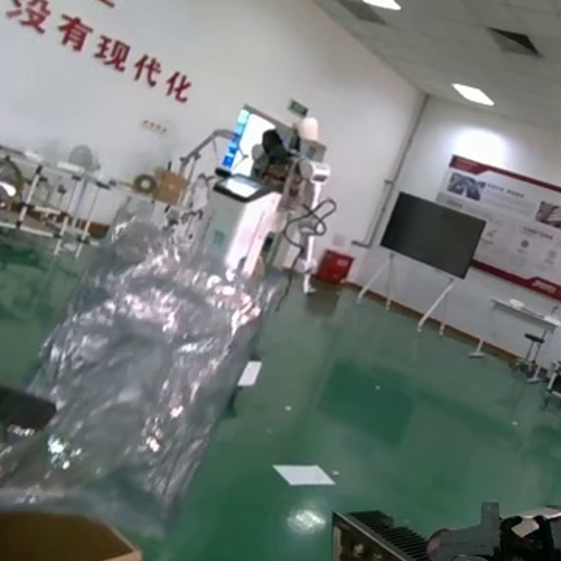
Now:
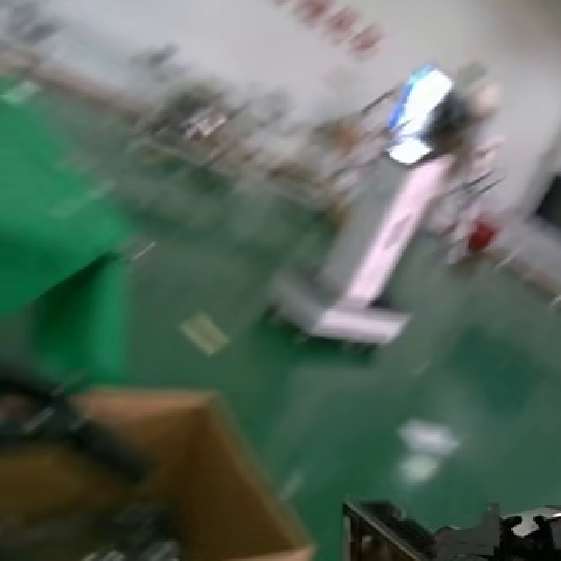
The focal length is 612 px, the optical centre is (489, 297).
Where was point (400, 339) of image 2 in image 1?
[264, 382]
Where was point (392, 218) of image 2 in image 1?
[235, 255]
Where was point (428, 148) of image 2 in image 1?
[263, 181]
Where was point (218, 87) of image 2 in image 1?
[14, 144]
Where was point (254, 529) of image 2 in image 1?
[86, 548]
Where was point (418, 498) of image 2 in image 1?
[303, 534]
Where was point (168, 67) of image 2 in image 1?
out of view
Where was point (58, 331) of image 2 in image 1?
out of view
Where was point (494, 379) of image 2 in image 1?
[369, 405]
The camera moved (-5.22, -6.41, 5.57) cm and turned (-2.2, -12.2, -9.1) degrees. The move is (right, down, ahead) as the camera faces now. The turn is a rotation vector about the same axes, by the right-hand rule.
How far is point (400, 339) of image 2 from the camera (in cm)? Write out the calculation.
Same point in image 1: (264, 382)
Lens distortion: small
With the camera's turn undone = (264, 382) rotated by (2.2, 12.2, 9.1) degrees = (395, 330)
Shift in y = 330 - 339 = -9 px, too small to triangulate
Estimated depth ≈ 404.0 cm
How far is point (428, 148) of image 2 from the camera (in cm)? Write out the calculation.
Same point in image 1: (263, 181)
Lens distortion: small
With the camera's turn undone = (263, 181) rotated by (2.2, 12.2, 9.1) degrees = (422, 140)
Shift in y = 140 - 148 = -8 px, too small to triangulate
Estimated depth ≈ 329.9 cm
